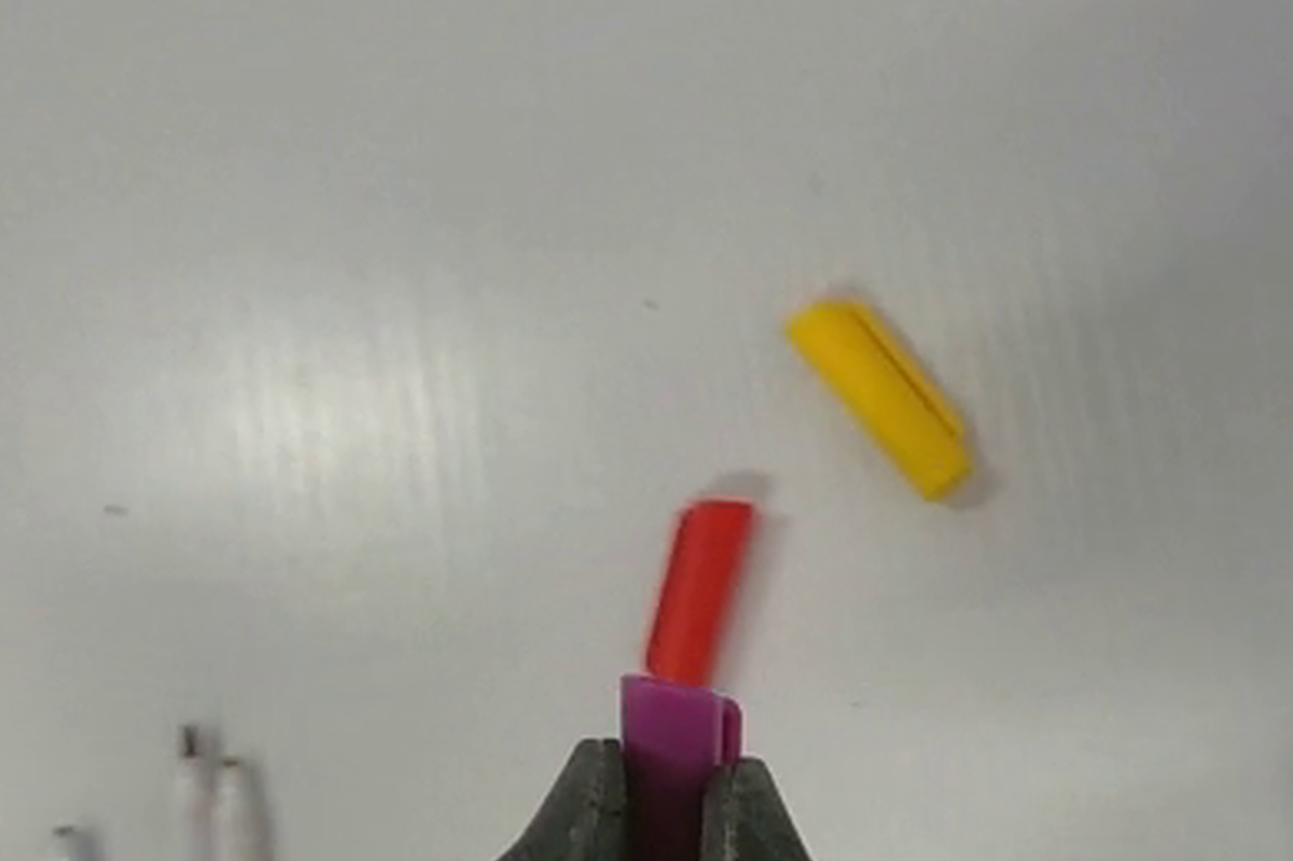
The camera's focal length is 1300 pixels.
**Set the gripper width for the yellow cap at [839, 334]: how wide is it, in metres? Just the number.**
0.015

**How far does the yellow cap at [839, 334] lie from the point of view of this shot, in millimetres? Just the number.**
231

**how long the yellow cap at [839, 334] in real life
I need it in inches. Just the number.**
1.6

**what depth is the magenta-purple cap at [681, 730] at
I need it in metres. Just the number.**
0.142

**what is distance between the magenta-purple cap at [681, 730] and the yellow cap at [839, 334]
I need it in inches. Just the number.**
4.4

